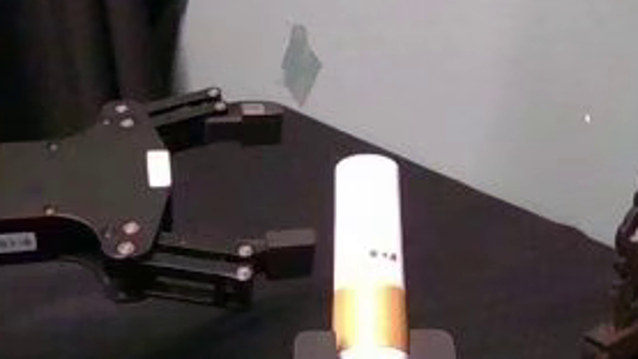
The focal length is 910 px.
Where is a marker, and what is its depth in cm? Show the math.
Location: (369, 300)
Edge pixels: (337, 348), (406, 346)
Span in the image = √((406 − 337)² + (348 − 346)²) = 69 px
True span ≈ 1.2 cm
Distance = focal length × true span / span in the image = 910 × 1.2 / 69 = 15.8 cm
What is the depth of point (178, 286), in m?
0.32
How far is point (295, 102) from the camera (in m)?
0.84
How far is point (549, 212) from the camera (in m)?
0.58
